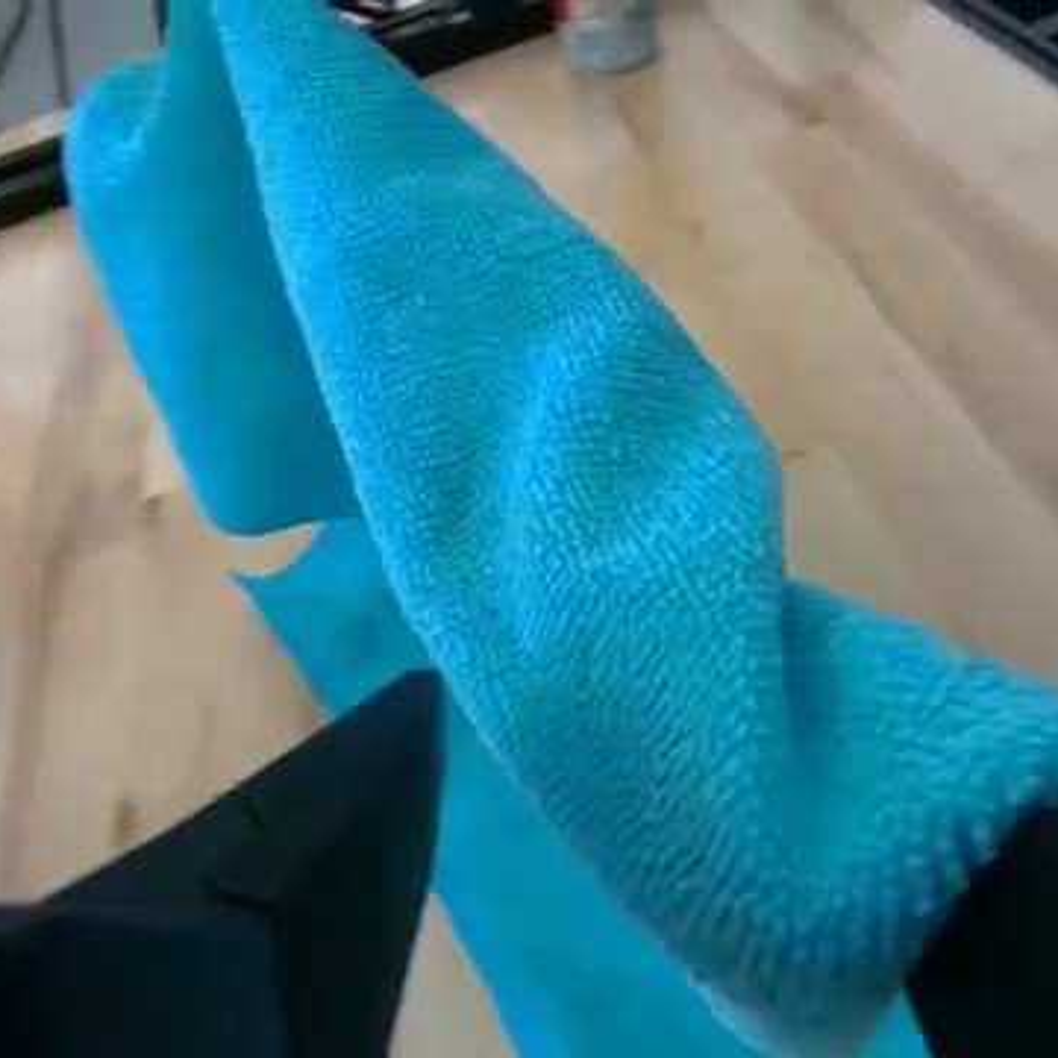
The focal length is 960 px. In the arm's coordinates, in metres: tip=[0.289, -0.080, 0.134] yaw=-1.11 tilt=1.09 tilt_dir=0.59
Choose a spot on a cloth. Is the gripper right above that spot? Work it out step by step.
Cloth: pixel (548, 442)
Going straight down, the gripper lands at: (642, 704)
Offset right in the picture ≈ -0.004 m
Offset up in the picture ≈ 0.013 m
Picture right, in the arm's axes = (cos(yaw), sin(yaw)) = (cos(-1.11), sin(-1.11)) = (0.445, -0.896)
Picture up, in the arm's axes = (-sin(yaw), cos(yaw)) = (0.896, 0.445)
Move = offset right × picture right + offset up × picture up = -0.004 × (0.445, -0.896) + 0.013 × (0.896, 0.445) = (0.010, 0.009) m
Goal = tip + move = (0.289, -0.080) + (0.010, 0.009) = (0.299, -0.071) m
Distance to move = √(0.010² + 0.009²) = 0.013 m
Lined up (within 0.02 m)? 0.013 < 0.02, so yes
